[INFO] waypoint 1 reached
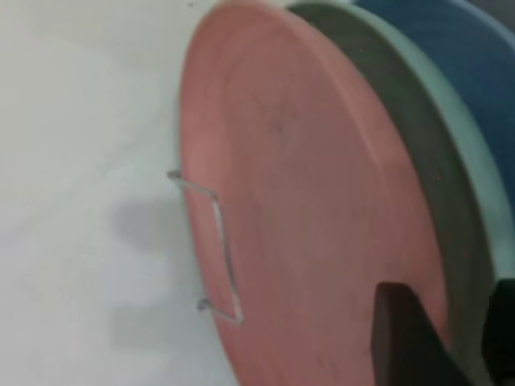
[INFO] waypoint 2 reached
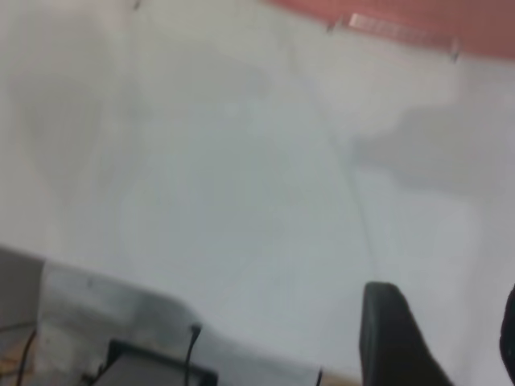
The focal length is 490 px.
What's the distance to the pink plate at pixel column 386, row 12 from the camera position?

34.4 centimeters.

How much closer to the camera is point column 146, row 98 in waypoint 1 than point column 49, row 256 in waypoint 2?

14.2 centimeters.

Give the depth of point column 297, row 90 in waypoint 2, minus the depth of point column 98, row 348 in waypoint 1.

6.3 centimeters.

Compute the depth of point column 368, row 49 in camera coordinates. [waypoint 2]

35.4 centimeters.

